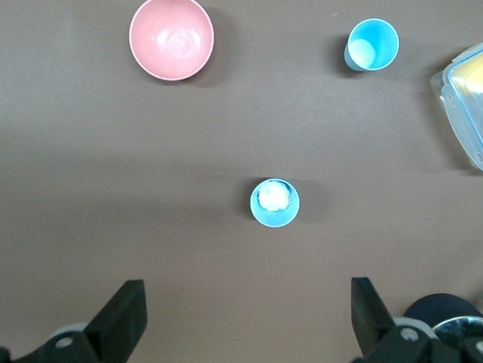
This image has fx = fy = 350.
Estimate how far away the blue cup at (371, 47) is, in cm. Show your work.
True size ~ 8.2 cm
Edge pixels: (371, 19), (371, 70)
Size in the image = 70 - 19 = 51 px
Depth = focal length * true size / size in the image = 350 * 8.2 / 51 = 56.3 cm
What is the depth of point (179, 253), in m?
0.638
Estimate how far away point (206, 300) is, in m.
0.647
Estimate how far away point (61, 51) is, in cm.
60.2
